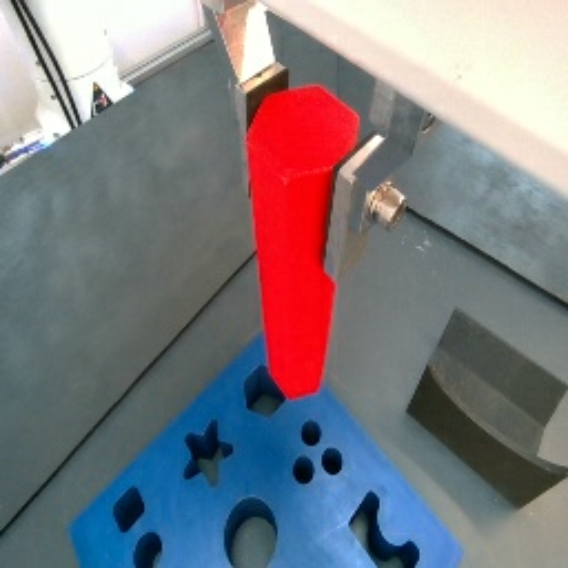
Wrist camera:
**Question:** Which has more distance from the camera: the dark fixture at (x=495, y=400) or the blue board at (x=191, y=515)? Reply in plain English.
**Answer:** The dark fixture is more distant.

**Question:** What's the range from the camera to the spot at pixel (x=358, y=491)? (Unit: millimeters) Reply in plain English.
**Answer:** It's about 295 millimetres away.

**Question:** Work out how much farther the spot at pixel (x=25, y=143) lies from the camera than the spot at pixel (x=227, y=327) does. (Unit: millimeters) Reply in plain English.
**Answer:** 95 millimetres, approximately.

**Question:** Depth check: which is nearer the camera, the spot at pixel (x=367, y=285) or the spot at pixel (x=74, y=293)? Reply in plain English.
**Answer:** It's the spot at pixel (x=74, y=293).

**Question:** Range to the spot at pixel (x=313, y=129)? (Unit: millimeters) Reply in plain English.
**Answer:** Close to 125 millimetres.

